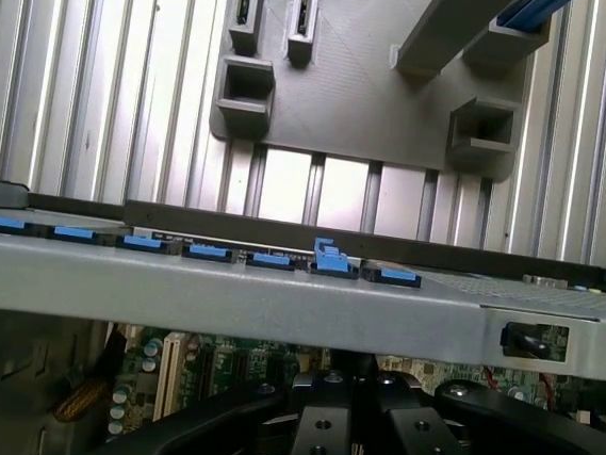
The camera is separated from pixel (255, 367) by 26.1 centimeters.
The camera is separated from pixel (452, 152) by 27.4 centimeters.
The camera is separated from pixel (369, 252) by 26.5 centimeters.
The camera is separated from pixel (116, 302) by 10.8 centimeters.
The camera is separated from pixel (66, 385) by 21.8 centimeters.
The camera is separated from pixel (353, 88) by 27.9 centimeters.
